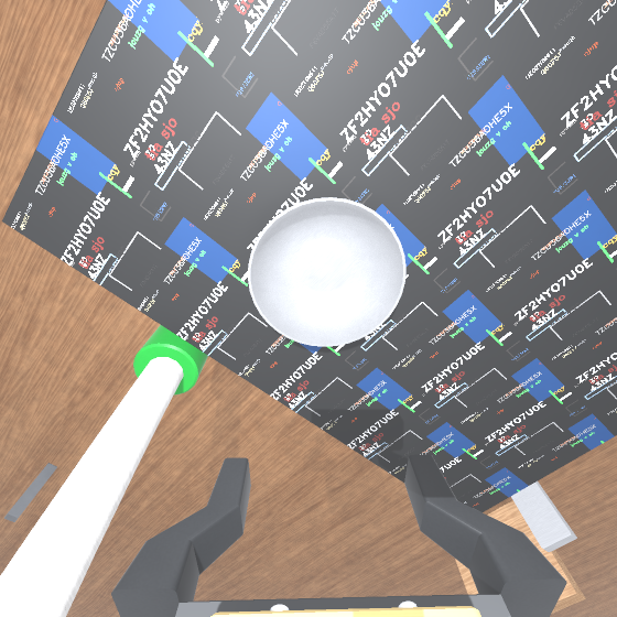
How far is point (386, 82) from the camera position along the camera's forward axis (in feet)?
1.098

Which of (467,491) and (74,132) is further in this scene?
(467,491)

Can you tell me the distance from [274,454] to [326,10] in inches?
73.25

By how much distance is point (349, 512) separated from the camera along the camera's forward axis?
2042mm

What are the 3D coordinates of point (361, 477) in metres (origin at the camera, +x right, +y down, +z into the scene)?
(0.309, 0.978, 1.900)

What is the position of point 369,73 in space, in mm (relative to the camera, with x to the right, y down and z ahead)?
(62, -237, 331)

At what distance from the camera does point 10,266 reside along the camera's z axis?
4.331 feet

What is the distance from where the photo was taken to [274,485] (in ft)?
6.300

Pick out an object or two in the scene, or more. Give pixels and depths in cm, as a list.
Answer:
- bowl [326, 271]: 41.9 cm

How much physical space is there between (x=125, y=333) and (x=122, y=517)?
135.3 cm

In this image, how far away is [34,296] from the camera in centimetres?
138.0

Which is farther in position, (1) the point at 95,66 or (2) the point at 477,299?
(2) the point at 477,299

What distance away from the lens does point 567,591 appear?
1.587 m

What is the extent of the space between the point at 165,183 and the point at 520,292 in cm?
46.7

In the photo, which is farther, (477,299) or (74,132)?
(477,299)

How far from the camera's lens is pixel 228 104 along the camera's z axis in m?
0.341

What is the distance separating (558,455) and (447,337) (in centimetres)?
34.1

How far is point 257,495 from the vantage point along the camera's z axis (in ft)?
6.421
